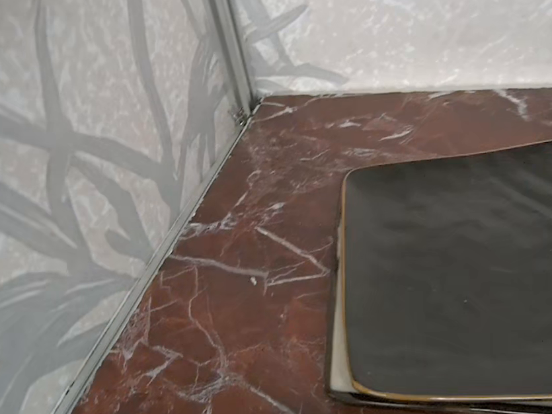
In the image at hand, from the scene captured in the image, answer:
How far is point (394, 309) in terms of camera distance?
283 millimetres

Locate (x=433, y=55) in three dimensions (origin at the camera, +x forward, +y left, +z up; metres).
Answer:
(0.553, -0.186, 0.166)

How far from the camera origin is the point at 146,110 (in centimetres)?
48.6

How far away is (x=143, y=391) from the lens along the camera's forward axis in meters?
0.324

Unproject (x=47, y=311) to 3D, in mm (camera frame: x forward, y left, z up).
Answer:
(378, 201, -87)

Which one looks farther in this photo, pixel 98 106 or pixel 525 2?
pixel 525 2

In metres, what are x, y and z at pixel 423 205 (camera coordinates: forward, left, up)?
(0.346, -0.111, 0.000)

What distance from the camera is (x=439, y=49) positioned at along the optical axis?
0.548m

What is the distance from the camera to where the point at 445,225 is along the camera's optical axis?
1.075ft

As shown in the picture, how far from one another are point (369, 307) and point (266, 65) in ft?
1.400

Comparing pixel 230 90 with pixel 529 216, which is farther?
pixel 230 90

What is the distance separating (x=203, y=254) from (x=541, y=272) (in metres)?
0.270

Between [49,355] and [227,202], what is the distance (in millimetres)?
215

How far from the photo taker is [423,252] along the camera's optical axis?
0.313 metres

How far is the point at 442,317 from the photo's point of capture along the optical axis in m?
0.272

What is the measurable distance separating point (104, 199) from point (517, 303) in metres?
0.360

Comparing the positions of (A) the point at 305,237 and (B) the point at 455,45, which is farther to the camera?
(B) the point at 455,45

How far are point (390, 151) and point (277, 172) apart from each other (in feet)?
0.390

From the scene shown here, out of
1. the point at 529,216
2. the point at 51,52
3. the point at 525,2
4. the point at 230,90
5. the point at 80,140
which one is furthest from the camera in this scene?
the point at 230,90

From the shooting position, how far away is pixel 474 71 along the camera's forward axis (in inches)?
21.61

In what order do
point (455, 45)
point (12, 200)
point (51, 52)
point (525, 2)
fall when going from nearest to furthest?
1. point (12, 200)
2. point (51, 52)
3. point (525, 2)
4. point (455, 45)

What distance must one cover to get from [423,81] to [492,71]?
0.076 m

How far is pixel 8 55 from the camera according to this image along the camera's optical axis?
1.116 ft
